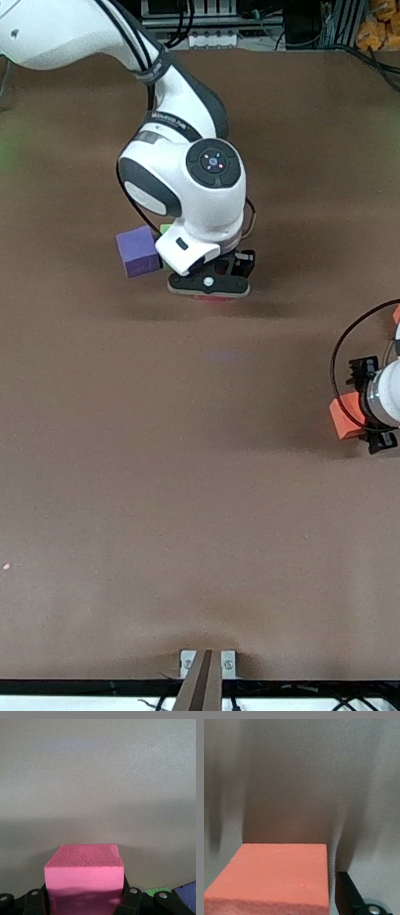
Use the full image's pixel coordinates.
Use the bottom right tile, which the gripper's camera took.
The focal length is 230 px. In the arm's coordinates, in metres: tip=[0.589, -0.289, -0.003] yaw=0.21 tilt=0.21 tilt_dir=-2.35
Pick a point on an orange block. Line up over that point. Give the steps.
Orange block: at (270, 889)
Spot straight below the gripper: (269, 881)
Offset right in the image: about 0.013 m
Offset up in the image: about 0.029 m (as if seen from straight overhead; perspective puts the point's pixel below the landing spot)
Image right, in the arm's axes = (cos(yaw), sin(yaw)) = (cos(0.21), sin(0.21)) = (0.978, 0.208)
Image up, in the arm's axes = (-sin(yaw), cos(yaw)) = (-0.208, 0.978)
Move = offset right * image right + offset up * image up = 0.013 * (0.978, 0.208) + 0.029 * (-0.208, 0.978) = (0.007, 0.031) m
Goal = tip + move = (0.589, -0.289) + (0.007, 0.031) = (0.596, -0.258) m
Length of the move = sqrt(0.007^2 + 0.031^2) = 0.032 m
Lined up already (within 0.02 m)? 0.032 >= 0.02, so no
